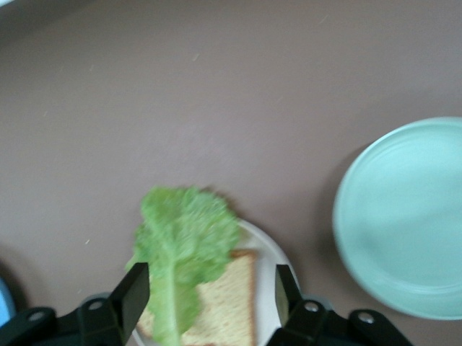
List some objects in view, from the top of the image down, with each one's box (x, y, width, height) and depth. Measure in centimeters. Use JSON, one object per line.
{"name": "blue object", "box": [334, 117, 128, 203], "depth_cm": 29.6}
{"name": "green lettuce leaf", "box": [127, 187, 113, 159], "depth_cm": 29.5}
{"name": "white plate", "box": [133, 221, 157, 125], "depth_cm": 30.7}
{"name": "bread slice", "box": [137, 249, 120, 97], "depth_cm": 31.0}

